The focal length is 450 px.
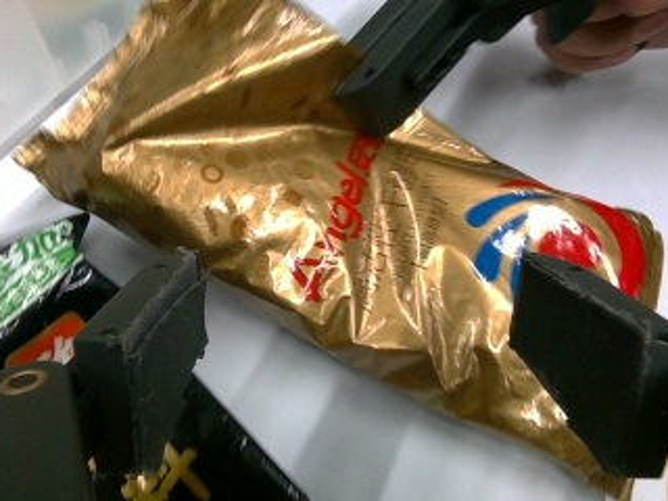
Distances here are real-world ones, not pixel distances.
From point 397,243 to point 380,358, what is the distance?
0.03 m

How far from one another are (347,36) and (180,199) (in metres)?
0.14

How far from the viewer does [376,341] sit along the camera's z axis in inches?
4.65

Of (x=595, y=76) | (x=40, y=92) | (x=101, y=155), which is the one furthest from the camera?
(x=595, y=76)

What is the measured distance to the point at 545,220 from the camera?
13.4 centimetres

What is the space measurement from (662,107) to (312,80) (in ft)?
0.65

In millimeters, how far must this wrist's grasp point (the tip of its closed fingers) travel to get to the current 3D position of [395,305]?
16

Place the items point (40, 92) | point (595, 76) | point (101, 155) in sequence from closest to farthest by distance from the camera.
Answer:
point (101, 155) → point (40, 92) → point (595, 76)

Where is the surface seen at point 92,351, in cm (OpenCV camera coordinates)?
(-3.5, 1.5, 6.5)

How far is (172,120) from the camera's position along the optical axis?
12.1cm

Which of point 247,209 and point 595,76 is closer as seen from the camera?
point 247,209

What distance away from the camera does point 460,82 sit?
0.22m

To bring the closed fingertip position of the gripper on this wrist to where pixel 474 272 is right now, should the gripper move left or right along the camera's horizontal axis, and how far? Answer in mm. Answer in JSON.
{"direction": "right", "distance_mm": 33}

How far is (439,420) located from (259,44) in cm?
12.0

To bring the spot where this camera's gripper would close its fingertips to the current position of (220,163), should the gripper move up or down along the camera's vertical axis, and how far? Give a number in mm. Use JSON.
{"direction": "up", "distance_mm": 32}

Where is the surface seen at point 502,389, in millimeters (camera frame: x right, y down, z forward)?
(43, 36, 118)

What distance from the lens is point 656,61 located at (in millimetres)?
250

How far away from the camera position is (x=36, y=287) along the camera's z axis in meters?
0.10

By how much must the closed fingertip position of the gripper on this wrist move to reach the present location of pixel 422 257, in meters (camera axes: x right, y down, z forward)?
(0.019, -0.005, 0.016)

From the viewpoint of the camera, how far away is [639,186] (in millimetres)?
198

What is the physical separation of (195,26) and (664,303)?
0.612 feet

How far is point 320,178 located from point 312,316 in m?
0.04

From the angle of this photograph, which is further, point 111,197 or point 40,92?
point 40,92

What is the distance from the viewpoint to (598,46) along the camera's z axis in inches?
7.03

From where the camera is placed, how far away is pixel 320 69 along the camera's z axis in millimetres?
129

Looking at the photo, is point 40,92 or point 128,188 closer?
point 128,188

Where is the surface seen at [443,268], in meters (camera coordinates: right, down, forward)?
(0.031, 0.005, 0.129)
